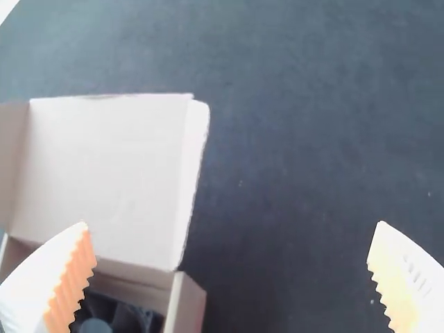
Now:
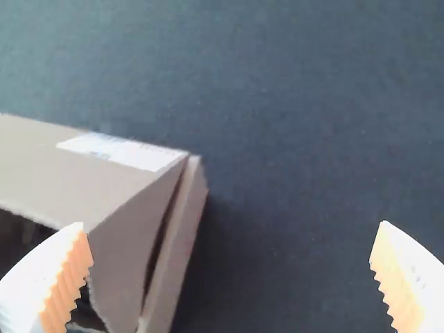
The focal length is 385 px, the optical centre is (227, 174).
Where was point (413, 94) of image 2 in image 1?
[398, 151]
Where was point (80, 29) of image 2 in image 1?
hidden
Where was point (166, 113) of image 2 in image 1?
hidden
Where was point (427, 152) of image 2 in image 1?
[417, 207]
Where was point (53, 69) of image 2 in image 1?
hidden
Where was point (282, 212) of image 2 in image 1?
[278, 288]
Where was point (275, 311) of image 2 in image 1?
out of view
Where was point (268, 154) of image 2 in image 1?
[260, 236]
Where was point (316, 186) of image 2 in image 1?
[308, 259]
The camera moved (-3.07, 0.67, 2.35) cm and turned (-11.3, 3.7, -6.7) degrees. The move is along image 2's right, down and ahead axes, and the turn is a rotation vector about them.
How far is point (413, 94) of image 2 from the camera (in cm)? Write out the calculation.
In image 1: (398, 151)
Lens distortion: too large to triangulate
Depth by eye: about 34.9 cm
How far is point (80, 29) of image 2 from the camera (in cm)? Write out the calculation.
In image 1: hidden, so can't triangulate
Depth by eye: about 39.2 cm
